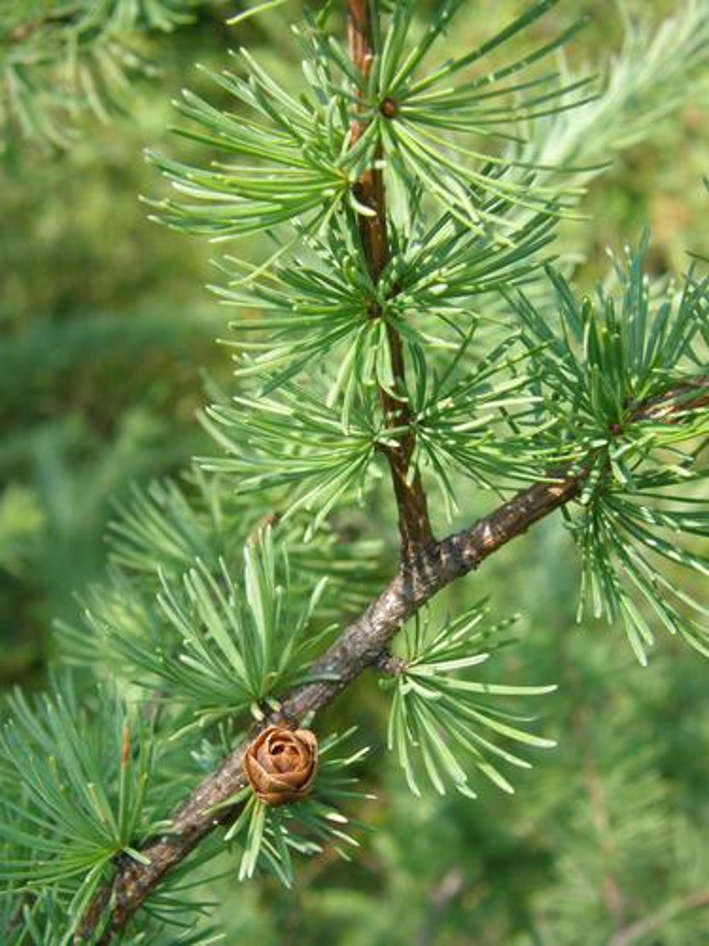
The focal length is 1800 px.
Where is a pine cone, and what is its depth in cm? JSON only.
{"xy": [282, 765], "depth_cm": 28.7}
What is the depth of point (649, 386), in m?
0.288
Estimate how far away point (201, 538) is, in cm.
37.5
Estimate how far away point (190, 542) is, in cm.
37.5
